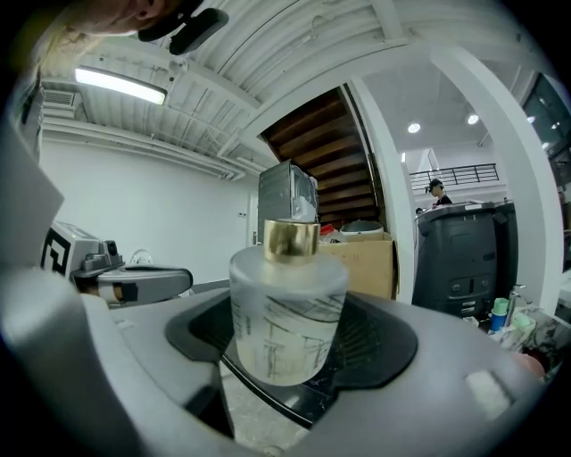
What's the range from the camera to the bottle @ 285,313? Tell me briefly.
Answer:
The depth is 0.05m.
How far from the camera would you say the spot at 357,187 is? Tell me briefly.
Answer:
Depth: 2.07m.
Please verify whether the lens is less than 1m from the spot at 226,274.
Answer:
No.
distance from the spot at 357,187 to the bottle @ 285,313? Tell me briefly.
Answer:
About 2.43m, straight-line.
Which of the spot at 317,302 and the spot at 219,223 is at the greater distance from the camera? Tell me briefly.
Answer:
The spot at 219,223 lies farther out.
